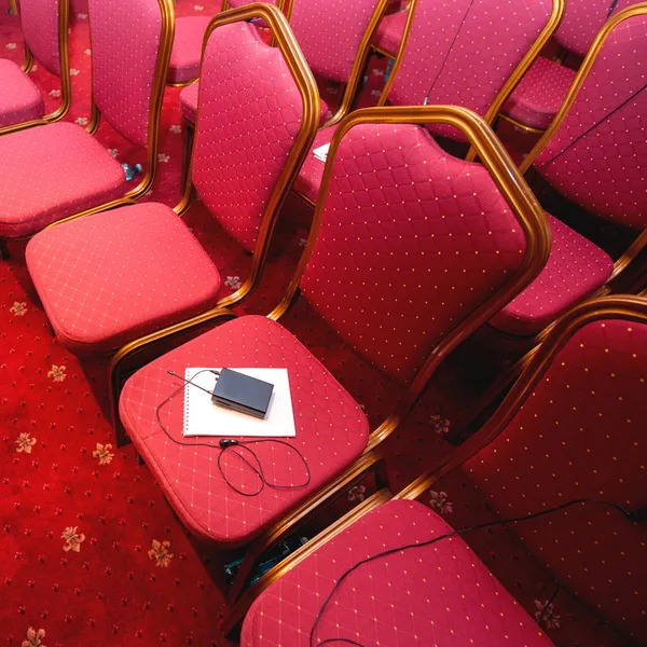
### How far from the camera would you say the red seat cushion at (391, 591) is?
122.9cm.

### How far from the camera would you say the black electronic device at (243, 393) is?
138.4cm.

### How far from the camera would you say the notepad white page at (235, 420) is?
137.1cm.

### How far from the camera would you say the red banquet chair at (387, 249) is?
132.3cm.

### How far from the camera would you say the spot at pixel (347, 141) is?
132.4cm.

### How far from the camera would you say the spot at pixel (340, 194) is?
136.7cm.

